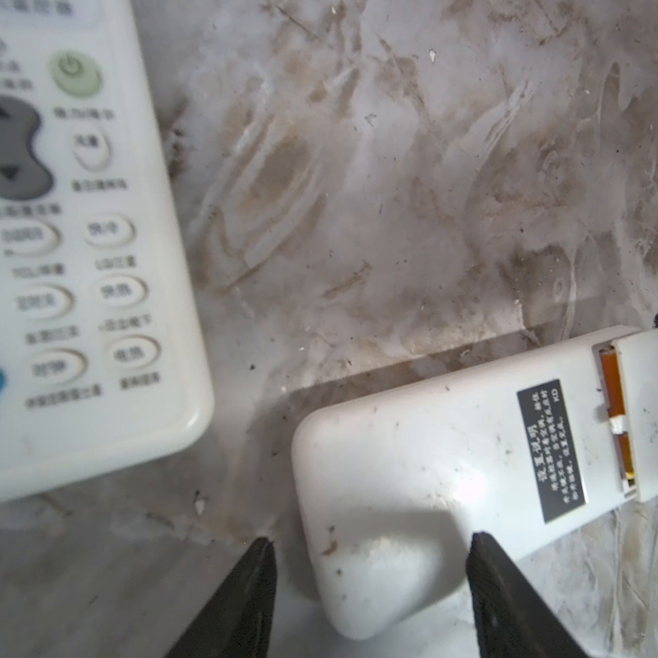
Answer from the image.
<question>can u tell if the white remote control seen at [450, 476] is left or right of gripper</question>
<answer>My answer: right.</answer>
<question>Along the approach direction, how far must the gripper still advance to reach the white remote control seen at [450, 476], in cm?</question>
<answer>That'd be 1.4 centimetres.</answer>
